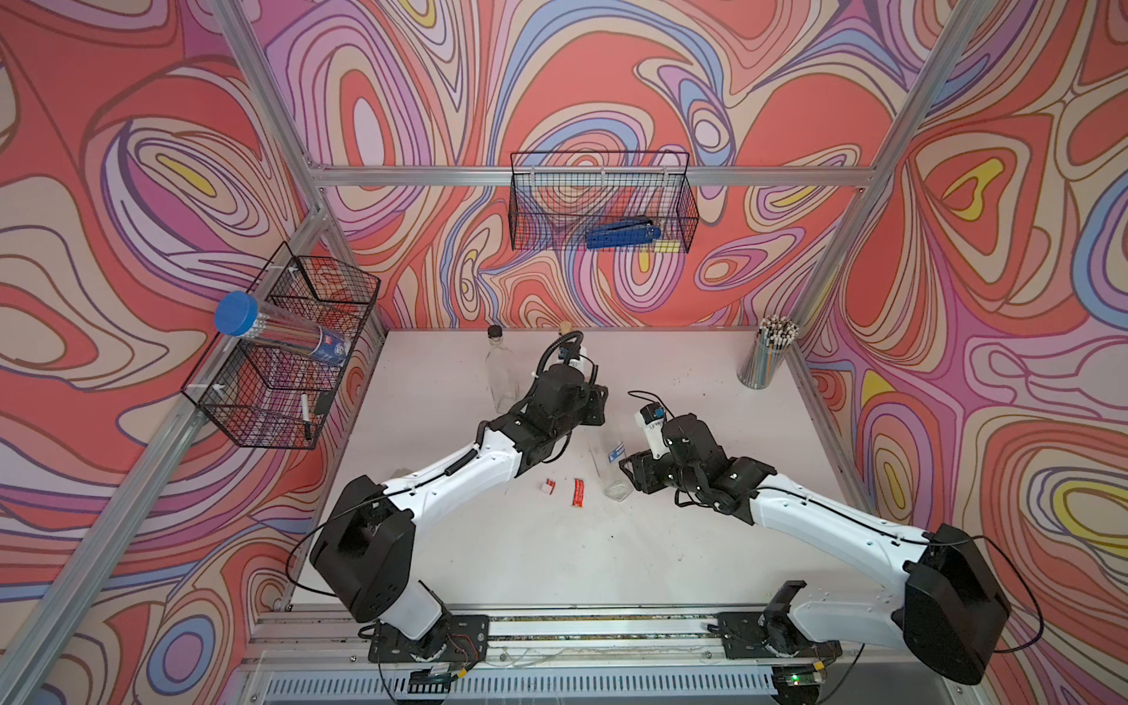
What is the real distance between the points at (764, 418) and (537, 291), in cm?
67.1
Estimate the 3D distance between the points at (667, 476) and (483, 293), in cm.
72.4
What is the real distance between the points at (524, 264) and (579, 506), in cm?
60.8
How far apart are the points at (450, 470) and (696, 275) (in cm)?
88.0
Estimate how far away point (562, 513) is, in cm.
89.9
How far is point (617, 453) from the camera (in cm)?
84.5
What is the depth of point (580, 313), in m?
1.238
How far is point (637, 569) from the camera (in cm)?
83.1
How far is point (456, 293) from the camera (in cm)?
117.0
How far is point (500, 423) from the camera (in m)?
0.612
